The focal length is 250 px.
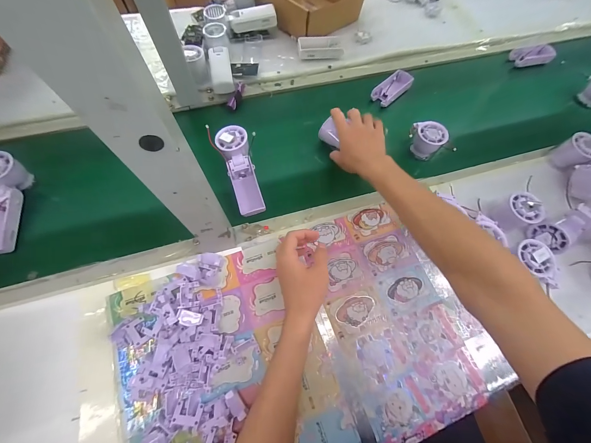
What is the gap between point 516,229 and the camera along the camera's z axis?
456 millimetres

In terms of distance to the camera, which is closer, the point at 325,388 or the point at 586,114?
the point at 325,388

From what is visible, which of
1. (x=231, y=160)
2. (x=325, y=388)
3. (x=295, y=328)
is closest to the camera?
(x=295, y=328)

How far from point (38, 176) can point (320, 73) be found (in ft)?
2.025

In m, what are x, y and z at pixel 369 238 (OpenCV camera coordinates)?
(0.129, 0.030, 0.440)

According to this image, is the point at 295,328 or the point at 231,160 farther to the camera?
the point at 231,160

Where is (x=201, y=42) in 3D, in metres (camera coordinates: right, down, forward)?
(-0.210, -0.397, 0.561)

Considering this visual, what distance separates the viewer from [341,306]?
398mm

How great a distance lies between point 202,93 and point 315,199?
1.112 feet

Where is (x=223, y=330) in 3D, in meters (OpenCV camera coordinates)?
(-0.105, 0.161, 0.371)

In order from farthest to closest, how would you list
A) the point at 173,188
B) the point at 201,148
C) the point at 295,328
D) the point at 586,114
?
the point at 586,114
the point at 201,148
the point at 295,328
the point at 173,188

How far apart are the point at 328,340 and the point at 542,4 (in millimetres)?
1239

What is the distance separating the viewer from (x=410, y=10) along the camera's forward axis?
704mm

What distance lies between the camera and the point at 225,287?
0.393 metres

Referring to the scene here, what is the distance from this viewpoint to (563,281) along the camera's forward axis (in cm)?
41.8

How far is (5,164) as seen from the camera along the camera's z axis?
0.419 m

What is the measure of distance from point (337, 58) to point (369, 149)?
338 mm

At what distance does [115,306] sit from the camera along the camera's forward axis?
36.7cm

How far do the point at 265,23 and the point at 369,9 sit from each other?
30.6 cm

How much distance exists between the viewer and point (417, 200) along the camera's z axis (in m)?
0.327

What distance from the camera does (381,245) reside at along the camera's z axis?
438 mm

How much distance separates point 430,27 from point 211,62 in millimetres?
580
